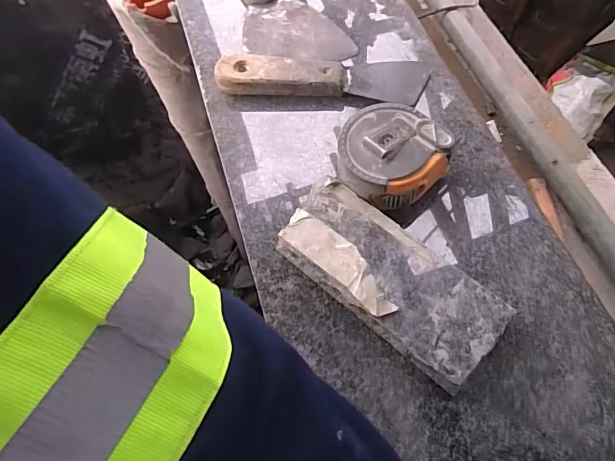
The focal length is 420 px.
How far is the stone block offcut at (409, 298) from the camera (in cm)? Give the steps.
Opposite edges: (299, 207), (489, 353)
Real size across the view ≈ 15.1 cm
Apparent size = √((489 − 299)² + (353 − 207)²) = 240 px
Distance from the camera = focal length × real size / apparent size = 420 × 15.1 / 240 = 26.4 cm
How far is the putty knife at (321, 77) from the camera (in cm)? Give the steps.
Opposite edges: (214, 74), (427, 84)
Real size across the view ≈ 17.4 cm
Apparent size = √((427 − 214)² + (84 − 74)²) = 213 px
Distance from the camera = focal length × real size / apparent size = 420 × 17.4 / 213 = 34.3 cm
